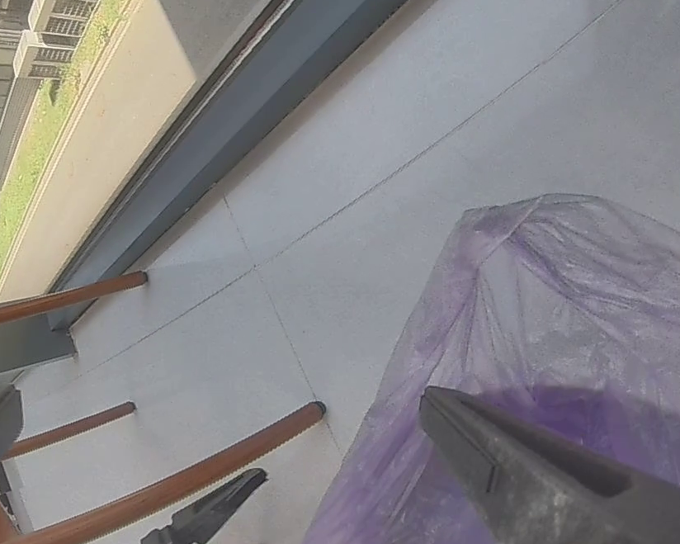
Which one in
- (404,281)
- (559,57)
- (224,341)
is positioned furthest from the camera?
(224,341)

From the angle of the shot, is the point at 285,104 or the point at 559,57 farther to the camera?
the point at 285,104

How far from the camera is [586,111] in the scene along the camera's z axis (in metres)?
0.321

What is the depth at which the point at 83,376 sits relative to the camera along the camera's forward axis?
97.8cm

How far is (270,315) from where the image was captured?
1.818 ft

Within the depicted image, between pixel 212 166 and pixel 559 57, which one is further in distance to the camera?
pixel 212 166

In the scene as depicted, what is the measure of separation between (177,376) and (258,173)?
40.6cm

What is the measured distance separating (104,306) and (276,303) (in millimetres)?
509

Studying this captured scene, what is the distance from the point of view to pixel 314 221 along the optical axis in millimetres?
485

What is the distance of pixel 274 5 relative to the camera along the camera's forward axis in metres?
0.388

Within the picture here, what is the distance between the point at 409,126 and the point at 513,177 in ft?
0.352

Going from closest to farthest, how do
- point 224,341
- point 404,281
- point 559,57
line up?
point 559,57 < point 404,281 < point 224,341

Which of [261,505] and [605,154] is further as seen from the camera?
[261,505]

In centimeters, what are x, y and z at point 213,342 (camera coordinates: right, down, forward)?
(-18.6, 11.0, 63.1)

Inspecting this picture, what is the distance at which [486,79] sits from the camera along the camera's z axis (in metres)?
0.354

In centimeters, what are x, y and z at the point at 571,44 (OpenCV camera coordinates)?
(19.9, -17.1, 31.0)

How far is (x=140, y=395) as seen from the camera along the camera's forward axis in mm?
804

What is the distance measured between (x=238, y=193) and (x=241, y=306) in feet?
0.509

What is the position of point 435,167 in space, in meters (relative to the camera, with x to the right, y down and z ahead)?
(0.091, -0.095, 0.399)

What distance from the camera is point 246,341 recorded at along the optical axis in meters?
0.588

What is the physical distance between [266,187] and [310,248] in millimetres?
94

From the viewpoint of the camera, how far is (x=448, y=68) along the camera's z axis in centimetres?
36.7

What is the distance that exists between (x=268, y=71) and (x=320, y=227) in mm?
181
